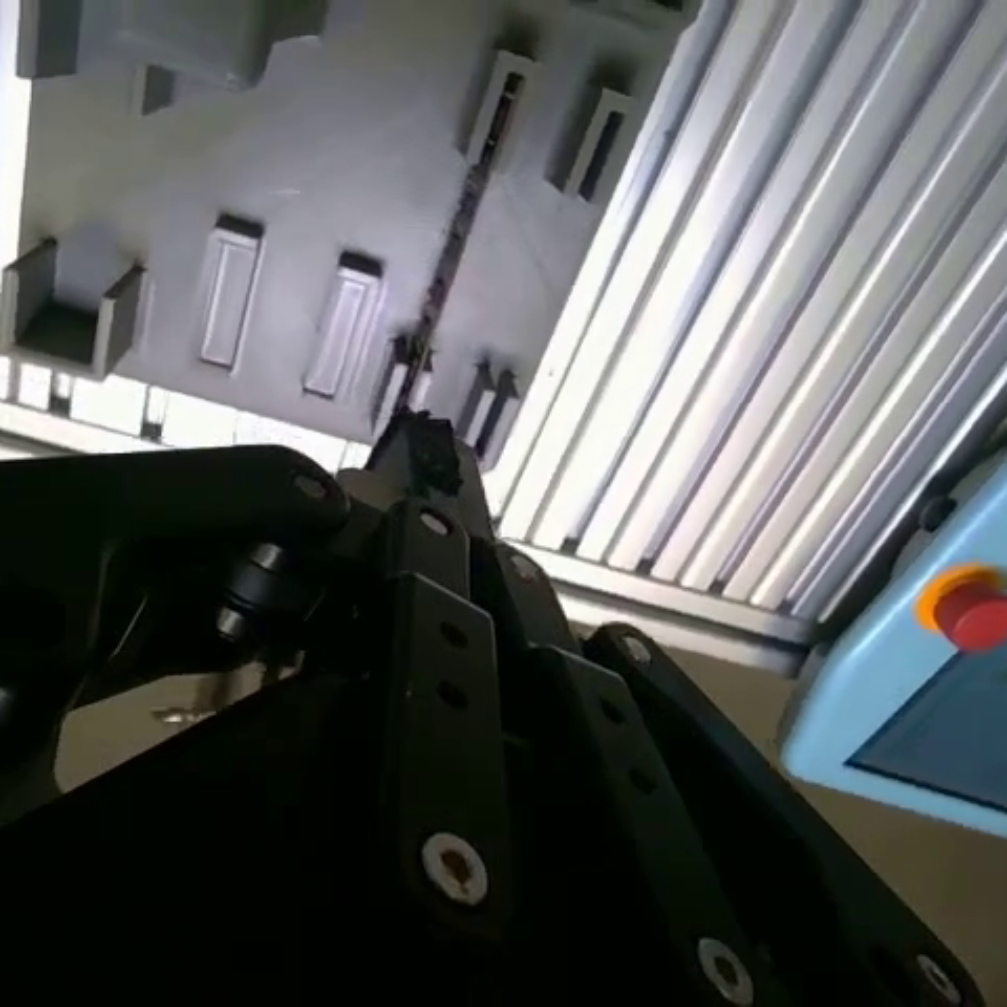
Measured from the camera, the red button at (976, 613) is 34 cm away.
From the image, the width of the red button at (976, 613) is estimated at 3 cm.
